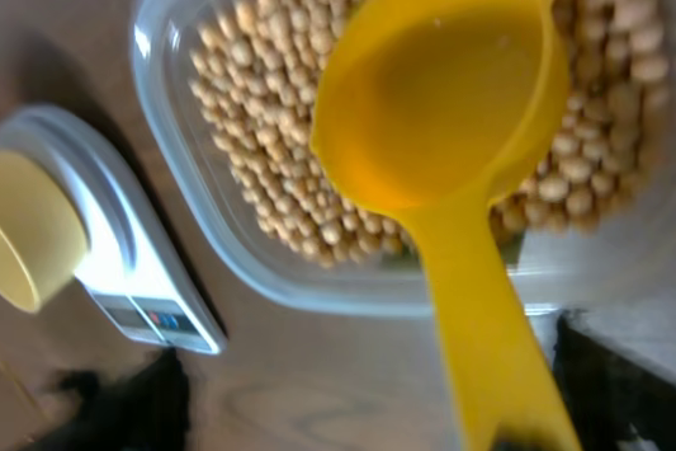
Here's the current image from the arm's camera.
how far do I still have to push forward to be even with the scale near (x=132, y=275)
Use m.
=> 0.201m
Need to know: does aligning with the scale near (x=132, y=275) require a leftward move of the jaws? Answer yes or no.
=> yes
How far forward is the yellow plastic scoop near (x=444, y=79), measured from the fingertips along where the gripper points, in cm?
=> 4.6cm
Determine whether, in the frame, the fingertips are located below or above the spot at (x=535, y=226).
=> below
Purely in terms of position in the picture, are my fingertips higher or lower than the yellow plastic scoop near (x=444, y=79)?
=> lower
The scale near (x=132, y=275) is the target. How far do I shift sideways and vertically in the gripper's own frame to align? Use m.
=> left by 0.175m, down by 0.100m
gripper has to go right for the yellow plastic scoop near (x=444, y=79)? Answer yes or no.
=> yes
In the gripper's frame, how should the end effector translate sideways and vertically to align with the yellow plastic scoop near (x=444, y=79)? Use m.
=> right by 0.024m, up by 0.060m
